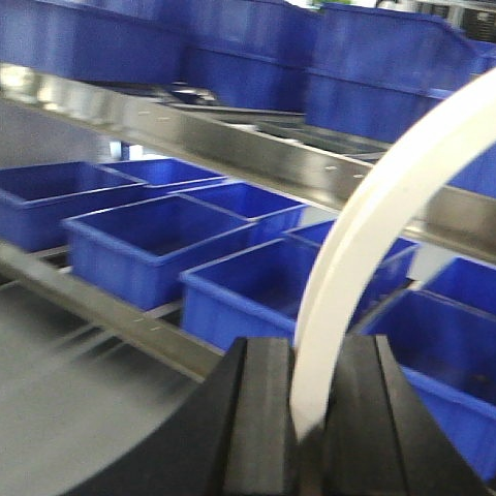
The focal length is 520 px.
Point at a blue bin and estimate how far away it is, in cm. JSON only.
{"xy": [131, 250], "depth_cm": 132.8}
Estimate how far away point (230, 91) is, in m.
1.599
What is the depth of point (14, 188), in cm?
182.2
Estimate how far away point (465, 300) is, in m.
1.899
